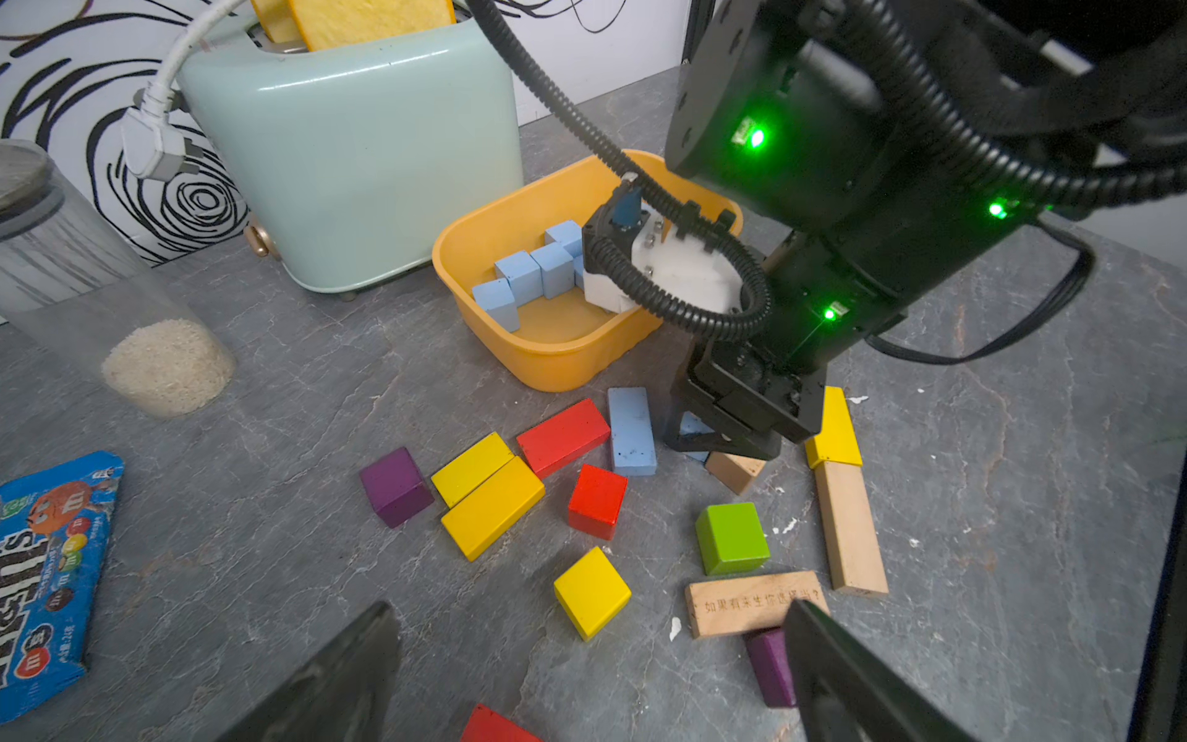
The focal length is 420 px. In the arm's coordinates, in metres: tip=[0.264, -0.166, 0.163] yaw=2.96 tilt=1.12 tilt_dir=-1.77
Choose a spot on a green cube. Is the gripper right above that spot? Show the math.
Green cube: pixel (733, 535)
Going straight down, the gripper lands at: (578, 667)
Gap right in the picture ≈ 0.085 m
Gap up in the picture ≈ 0.056 m
Picture right, in the arm's axes = (cos(yaw), sin(yaw)) = (cos(2.96), sin(2.96)) = (-0.984, 0.181)
Picture up, in the arm's axes = (-sin(yaw), cos(yaw)) = (-0.181, -0.984)
Move = gap right × picture right + gap up × picture up = 0.085 × (-0.984, 0.181) + 0.056 × (-0.181, -0.984) = (-0.094, -0.040) m
Goal = tip + move = (0.264, -0.166) + (-0.094, -0.040) = (0.170, -0.206) m
Distance to move = √((-0.094)² + (-0.040)²) = 0.102 m
Lined up (within 0.02 m)? 0.102 ≥ 0.02, so no
